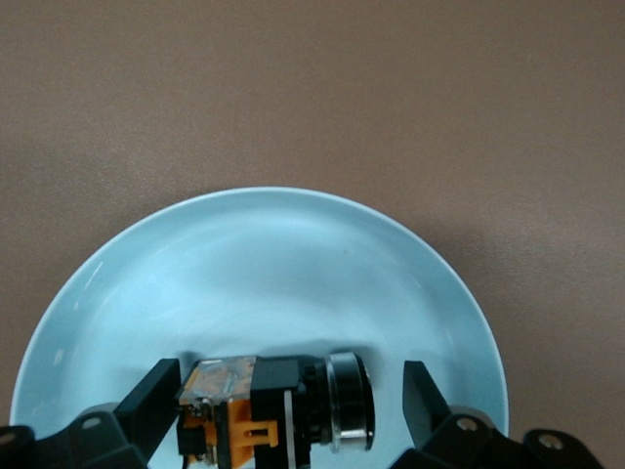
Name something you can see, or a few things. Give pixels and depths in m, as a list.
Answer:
- orange switch (277, 416): 0.126 m

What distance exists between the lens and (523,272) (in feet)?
0.550

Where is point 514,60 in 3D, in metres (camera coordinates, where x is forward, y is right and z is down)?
(0.162, 0.086, -0.077)

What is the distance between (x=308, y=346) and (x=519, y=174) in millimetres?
118

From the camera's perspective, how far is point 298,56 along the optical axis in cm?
15.4

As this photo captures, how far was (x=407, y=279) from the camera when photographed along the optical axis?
0.152 m

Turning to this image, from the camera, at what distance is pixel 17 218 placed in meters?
0.148

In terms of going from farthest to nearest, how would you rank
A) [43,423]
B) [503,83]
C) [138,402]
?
[503,83] → [43,423] → [138,402]

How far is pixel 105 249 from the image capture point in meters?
0.135

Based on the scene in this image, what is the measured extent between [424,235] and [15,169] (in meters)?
0.167

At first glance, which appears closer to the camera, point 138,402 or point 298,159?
point 138,402

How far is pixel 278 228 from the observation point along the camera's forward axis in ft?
0.483

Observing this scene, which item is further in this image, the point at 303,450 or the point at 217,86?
the point at 217,86

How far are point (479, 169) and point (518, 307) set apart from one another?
6.4 centimetres

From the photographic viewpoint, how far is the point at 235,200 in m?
0.142

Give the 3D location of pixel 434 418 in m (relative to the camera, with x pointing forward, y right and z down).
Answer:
(0.116, 0.037, 0.056)

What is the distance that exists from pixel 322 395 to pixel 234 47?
0.456 ft

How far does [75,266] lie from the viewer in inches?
5.93
